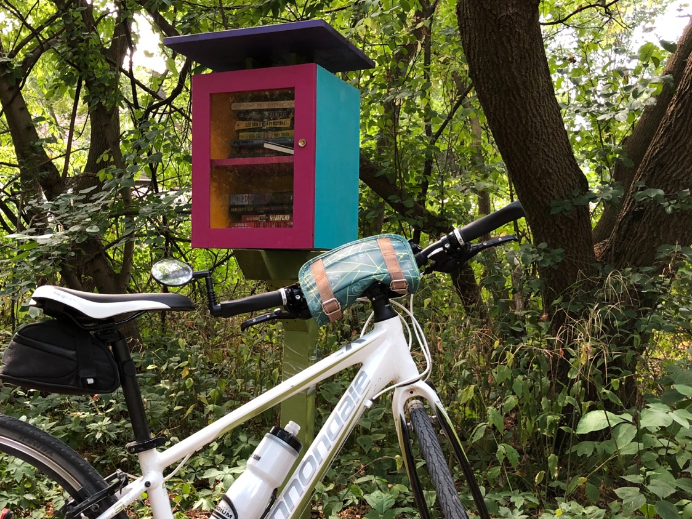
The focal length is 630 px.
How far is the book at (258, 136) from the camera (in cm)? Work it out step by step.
Edges: (231, 141), (293, 140)
Actual size ≈ 24.0 cm
Apparent size = √((293 - 231)² + (141 - 140)²) = 62 px
Depth = focal length · actual size / apparent size = 630 · 24.0 / 62 = 243.9 cm
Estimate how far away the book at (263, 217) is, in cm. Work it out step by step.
Edges: (240, 218), (291, 217)
Actual size ≈ 19.8 cm
Apparent size = √((291 - 240)² + (218 - 217)²) = 51 px
Depth = focal length · actual size / apparent size = 630 · 19.8 / 51 = 244.6 cm
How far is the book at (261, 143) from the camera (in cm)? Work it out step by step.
Edges: (230, 143), (293, 142)
Actual size ≈ 24.8 cm
Apparent size = √((293 - 230)² + (143 - 142)²) = 63 px
Depth = focal length · actual size / apparent size = 630 · 24.8 / 63 = 248.0 cm
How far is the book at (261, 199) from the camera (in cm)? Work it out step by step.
Edges: (229, 199), (292, 198)
Actual size ≈ 25.1 cm
Apparent size = √((292 - 229)² + (199 - 198)²) = 63 px
Depth = focal length · actual size / apparent size = 630 · 25.1 / 63 = 251.0 cm
